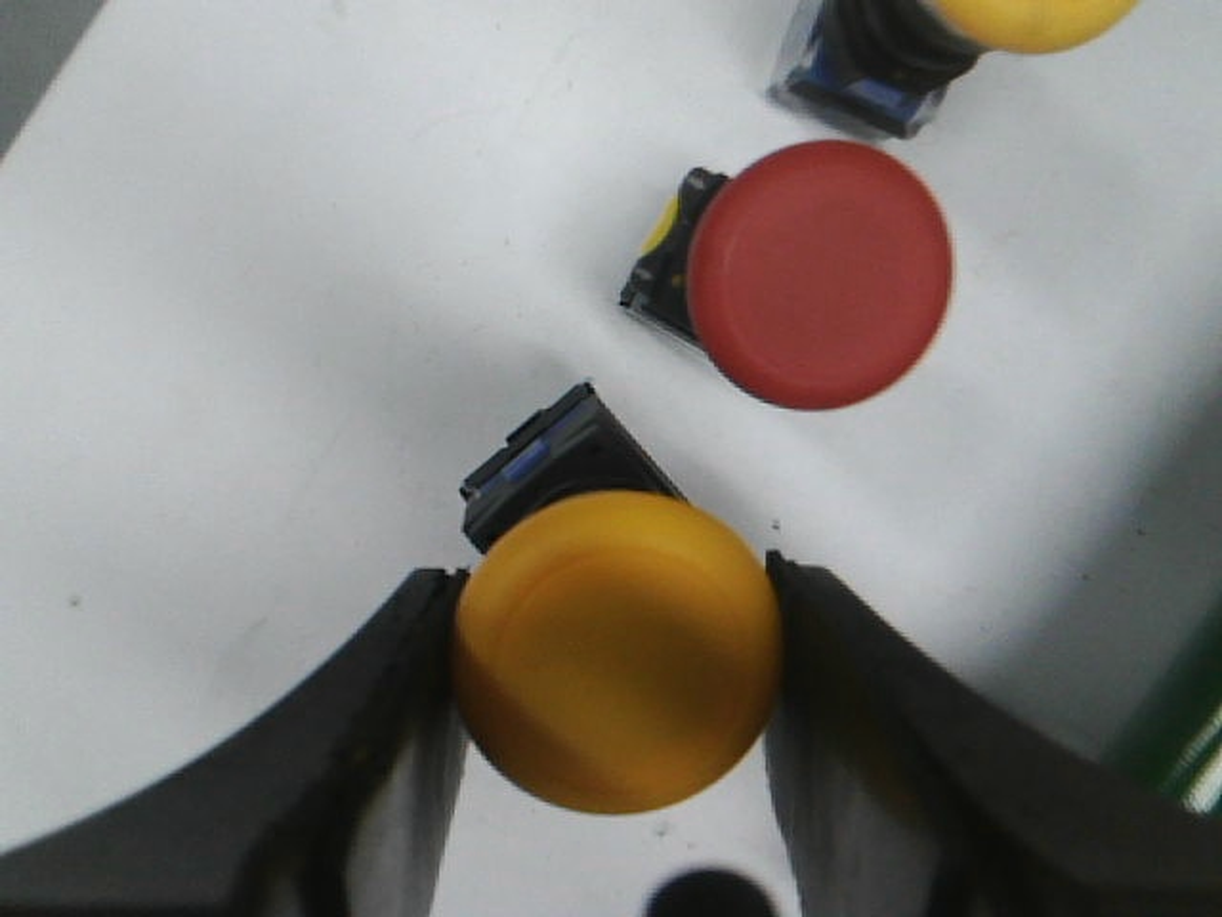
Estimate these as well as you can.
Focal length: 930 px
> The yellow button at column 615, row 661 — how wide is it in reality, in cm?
I'd estimate 3.9 cm.
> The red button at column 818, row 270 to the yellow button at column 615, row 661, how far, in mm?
About 60 mm apart.
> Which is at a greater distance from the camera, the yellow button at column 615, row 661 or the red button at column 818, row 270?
My answer is the red button.
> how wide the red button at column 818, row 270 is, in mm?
About 38 mm across.
